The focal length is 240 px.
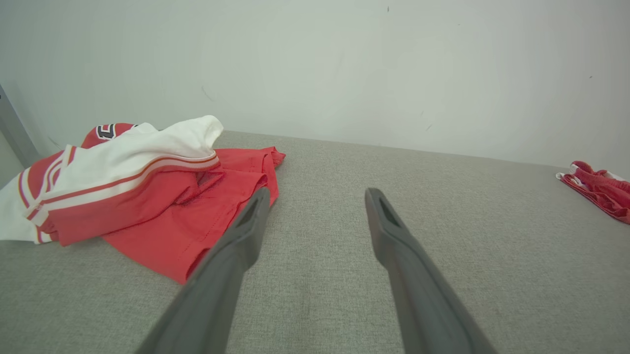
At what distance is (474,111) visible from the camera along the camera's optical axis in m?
0.599

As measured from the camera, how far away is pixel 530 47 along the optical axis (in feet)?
1.708

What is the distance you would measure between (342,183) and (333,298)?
157 mm

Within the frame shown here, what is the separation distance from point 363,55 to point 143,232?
0.516m

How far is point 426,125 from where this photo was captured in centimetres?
61.8

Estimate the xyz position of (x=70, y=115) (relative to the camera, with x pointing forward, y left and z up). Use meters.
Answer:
(0.590, 0.617, 0.141)

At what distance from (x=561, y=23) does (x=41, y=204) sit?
0.914 meters

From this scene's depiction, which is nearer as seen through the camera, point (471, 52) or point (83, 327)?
point (83, 327)

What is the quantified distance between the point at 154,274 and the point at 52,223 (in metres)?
0.108

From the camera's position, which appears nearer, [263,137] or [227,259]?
[227,259]

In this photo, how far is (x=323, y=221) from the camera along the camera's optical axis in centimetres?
26.4

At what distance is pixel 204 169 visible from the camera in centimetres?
25.9

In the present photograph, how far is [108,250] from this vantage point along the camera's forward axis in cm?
21.7

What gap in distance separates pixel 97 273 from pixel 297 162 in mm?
250

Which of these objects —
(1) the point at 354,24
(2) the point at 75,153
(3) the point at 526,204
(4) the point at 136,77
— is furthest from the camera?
(4) the point at 136,77

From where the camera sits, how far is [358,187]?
12.71 inches

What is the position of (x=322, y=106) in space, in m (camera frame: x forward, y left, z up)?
(0.589, -0.025, 0.156)

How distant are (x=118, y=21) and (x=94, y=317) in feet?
1.920

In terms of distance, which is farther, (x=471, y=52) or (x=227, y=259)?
(x=471, y=52)

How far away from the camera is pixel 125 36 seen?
1.652ft

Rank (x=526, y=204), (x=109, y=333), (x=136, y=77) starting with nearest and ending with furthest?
(x=109, y=333) < (x=526, y=204) < (x=136, y=77)

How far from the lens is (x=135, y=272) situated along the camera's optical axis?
20.2cm

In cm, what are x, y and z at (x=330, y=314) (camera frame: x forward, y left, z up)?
(19.0, -1.4, -11.5)
